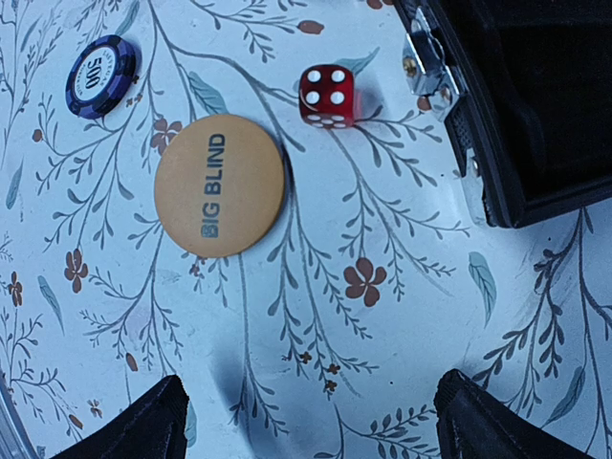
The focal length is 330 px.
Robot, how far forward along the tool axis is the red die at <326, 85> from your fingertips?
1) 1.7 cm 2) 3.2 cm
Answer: 2
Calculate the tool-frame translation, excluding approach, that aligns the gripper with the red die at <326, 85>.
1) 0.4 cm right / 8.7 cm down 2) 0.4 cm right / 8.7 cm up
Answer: 2
